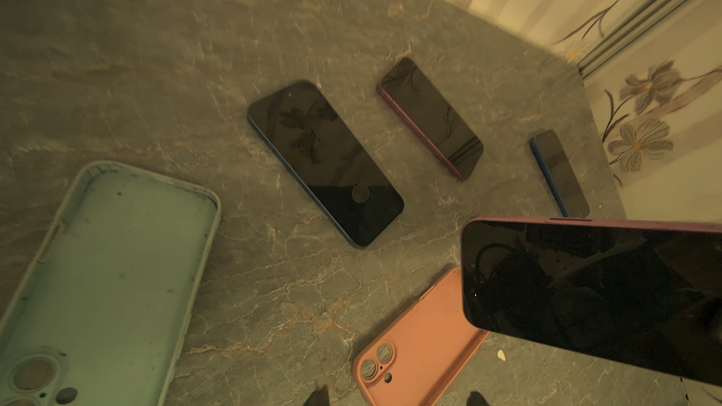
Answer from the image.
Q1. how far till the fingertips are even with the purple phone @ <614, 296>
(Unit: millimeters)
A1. 45

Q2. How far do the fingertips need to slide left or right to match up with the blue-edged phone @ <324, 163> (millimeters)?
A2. left: 62

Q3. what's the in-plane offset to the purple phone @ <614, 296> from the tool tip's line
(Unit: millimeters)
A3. right: 105 / up: 8

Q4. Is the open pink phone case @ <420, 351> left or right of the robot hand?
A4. right

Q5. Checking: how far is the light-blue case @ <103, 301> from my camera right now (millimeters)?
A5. 164

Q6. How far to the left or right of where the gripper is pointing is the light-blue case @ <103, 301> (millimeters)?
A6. left: 173

